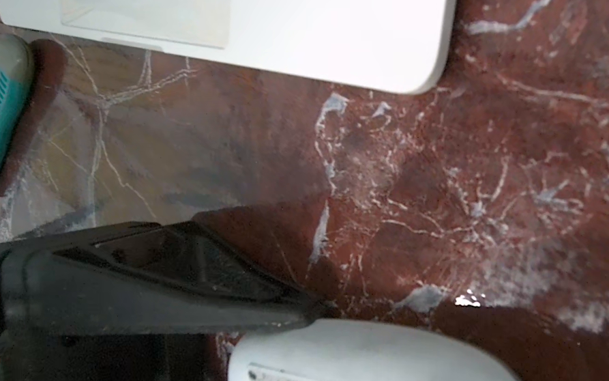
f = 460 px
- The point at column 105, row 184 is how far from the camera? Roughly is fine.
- 28 centimeters
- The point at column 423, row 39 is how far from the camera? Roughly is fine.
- 11 centimeters
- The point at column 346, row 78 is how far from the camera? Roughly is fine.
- 13 centimeters
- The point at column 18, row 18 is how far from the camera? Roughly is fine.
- 31 centimeters
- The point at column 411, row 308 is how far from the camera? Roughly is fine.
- 14 centimeters
